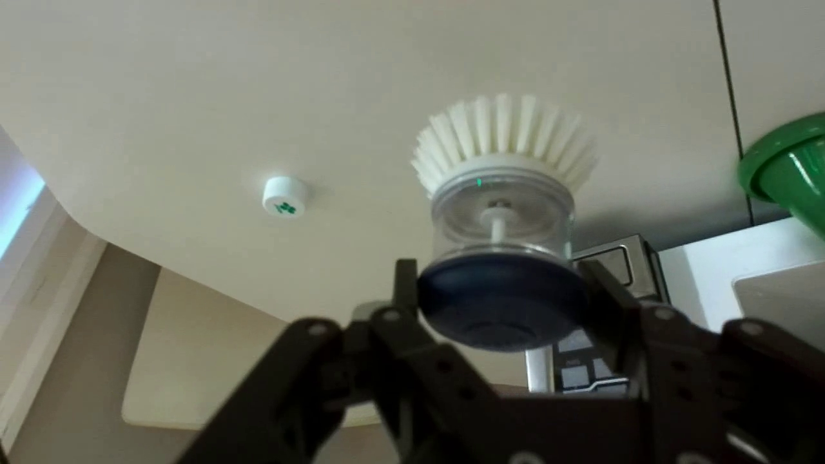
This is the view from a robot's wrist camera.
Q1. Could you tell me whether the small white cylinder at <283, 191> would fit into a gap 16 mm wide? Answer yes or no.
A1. no

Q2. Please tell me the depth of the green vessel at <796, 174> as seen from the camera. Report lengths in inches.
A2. 10.2 in

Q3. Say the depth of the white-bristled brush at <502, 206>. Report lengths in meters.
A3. 0.162 m

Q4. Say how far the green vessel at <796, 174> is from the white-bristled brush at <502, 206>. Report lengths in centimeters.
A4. 20.5 cm

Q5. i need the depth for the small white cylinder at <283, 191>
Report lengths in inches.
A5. 12.5 in

